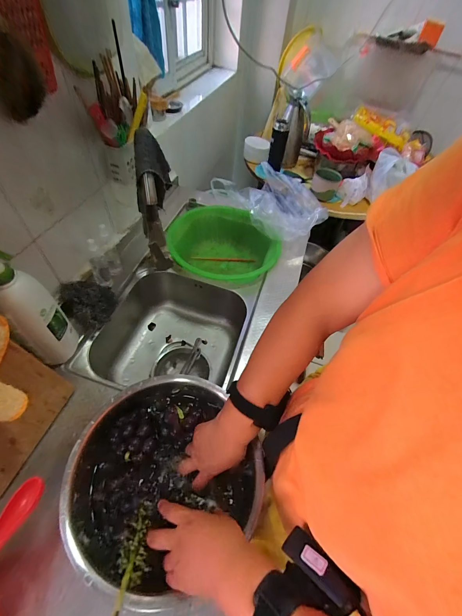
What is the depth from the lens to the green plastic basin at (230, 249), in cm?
88.5
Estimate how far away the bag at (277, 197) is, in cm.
92.2
